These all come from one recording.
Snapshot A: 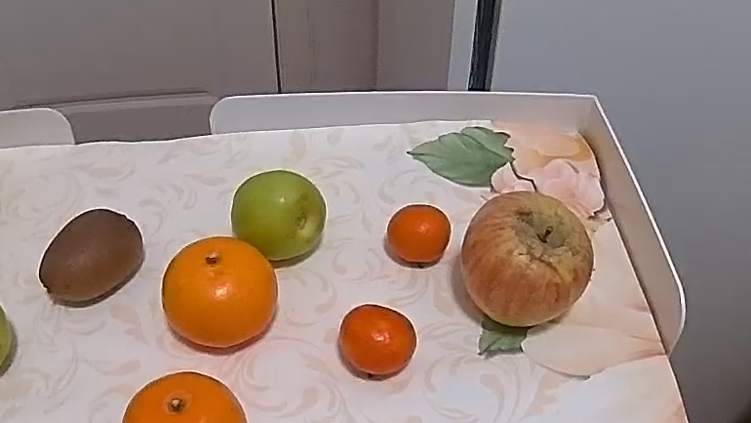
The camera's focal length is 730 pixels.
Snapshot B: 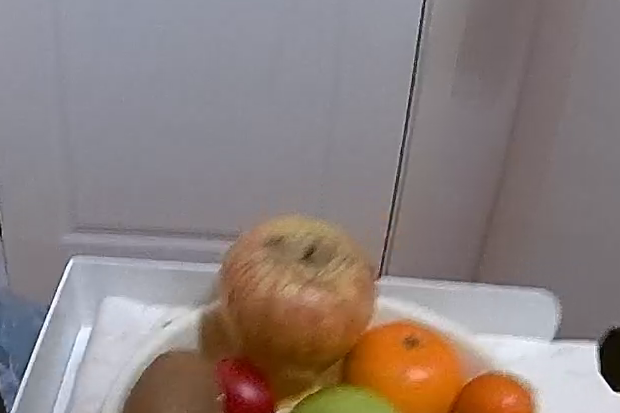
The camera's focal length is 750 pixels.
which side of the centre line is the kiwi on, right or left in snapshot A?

left

